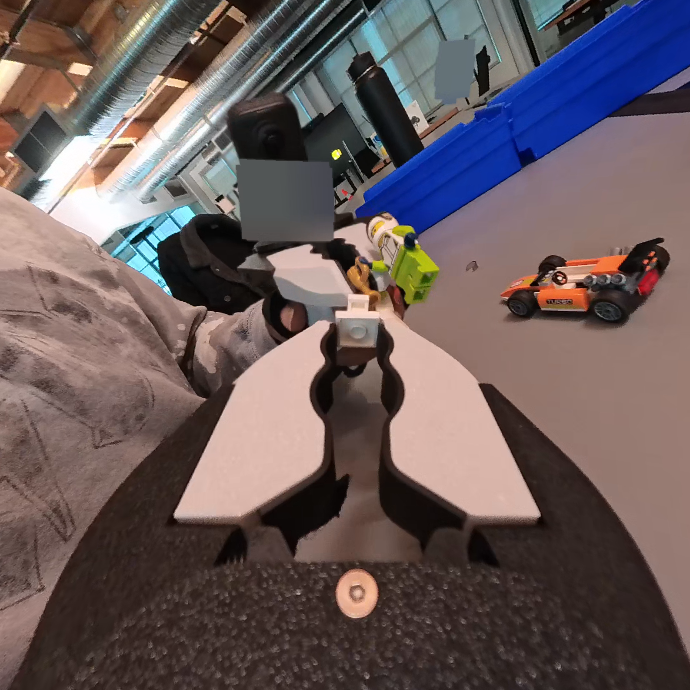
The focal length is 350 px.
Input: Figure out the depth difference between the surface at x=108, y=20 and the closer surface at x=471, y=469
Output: 345.2 cm
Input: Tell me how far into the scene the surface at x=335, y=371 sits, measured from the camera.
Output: 36.5 cm
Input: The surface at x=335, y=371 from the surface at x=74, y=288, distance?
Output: 23.7 cm
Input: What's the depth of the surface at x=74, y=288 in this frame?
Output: 29.9 cm
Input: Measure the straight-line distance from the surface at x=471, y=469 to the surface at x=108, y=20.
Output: 523.9 cm
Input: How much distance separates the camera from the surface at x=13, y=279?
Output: 26.4 cm
